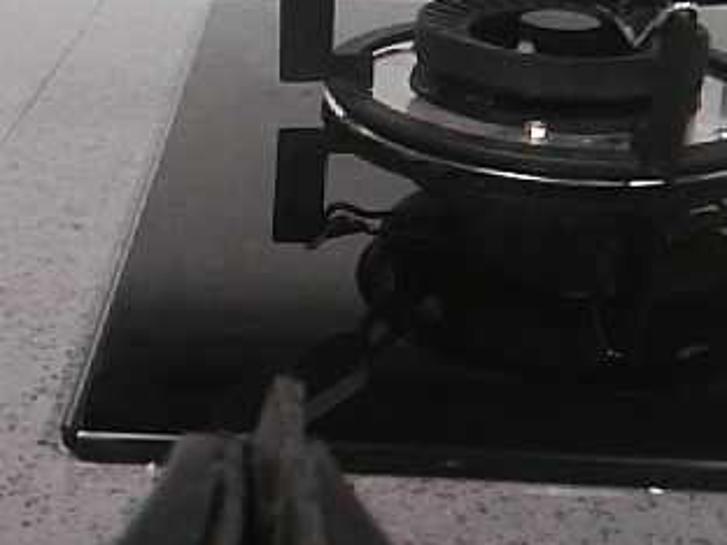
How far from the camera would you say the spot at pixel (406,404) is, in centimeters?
Estimated at 26.4 cm.
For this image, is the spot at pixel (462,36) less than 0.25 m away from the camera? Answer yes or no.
no
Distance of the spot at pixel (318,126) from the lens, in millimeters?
Roughly 430 mm.
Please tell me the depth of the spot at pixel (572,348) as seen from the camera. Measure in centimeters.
I'd estimate 29.0 cm.
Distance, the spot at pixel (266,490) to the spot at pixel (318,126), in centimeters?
Straight line: 33.3 cm.
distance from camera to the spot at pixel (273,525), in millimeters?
Its depth is about 99 mm.
